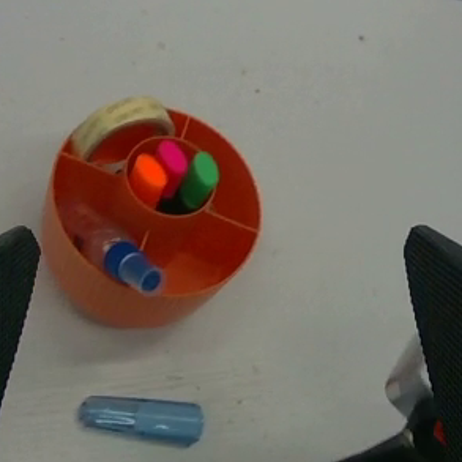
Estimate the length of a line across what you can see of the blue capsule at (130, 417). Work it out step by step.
Real size ≈ 8.6 cm
Endpoints: (77, 412), (203, 426)
Size in pixels = √((203 - 77)² + (426 - 412)²) = 127 px
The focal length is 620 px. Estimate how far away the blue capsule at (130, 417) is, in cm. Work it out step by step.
Distance from the camera = focal length · real size / size in pixels = 620 · 8.6 / 127 = 42.0 cm
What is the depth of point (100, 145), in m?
0.41
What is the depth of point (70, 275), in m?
0.40
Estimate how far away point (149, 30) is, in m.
0.63
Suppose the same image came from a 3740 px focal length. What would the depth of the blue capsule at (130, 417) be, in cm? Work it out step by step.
Distance from the camera = focal length · real size / size in pixels = 3740 · 8.6 / 127 = 253.3 cm
